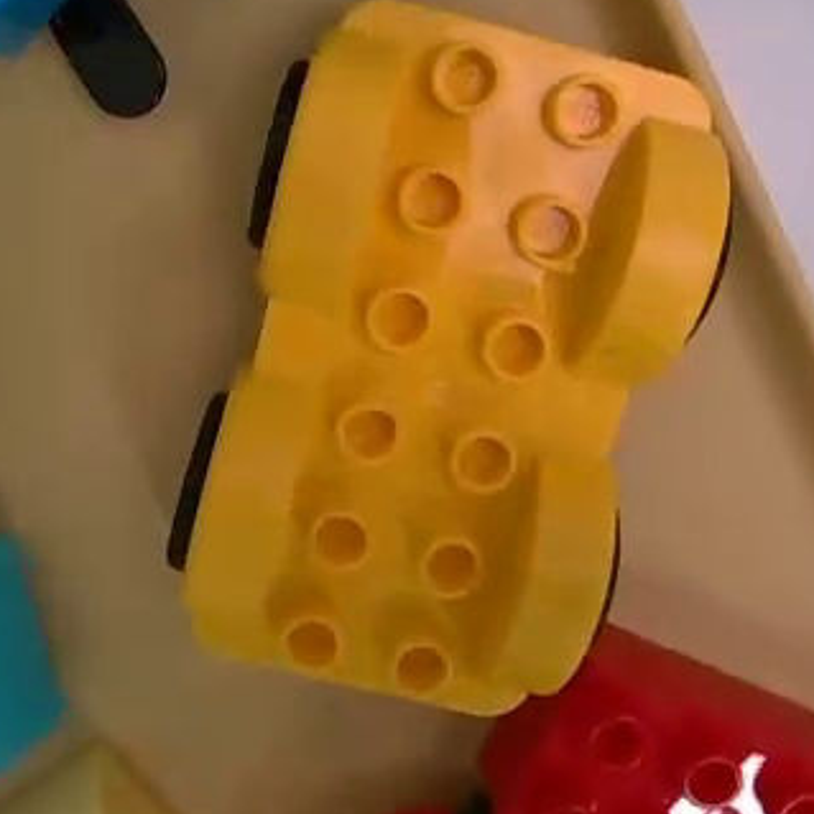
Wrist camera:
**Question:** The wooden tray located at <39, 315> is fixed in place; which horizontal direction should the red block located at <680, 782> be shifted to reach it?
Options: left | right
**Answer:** left

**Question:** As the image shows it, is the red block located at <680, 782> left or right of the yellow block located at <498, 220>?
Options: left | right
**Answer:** right

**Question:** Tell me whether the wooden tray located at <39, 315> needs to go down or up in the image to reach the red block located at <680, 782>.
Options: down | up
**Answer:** down

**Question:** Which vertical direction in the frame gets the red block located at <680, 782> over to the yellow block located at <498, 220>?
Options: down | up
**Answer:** up

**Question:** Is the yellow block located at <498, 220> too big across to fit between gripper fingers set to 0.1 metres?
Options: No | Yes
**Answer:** No

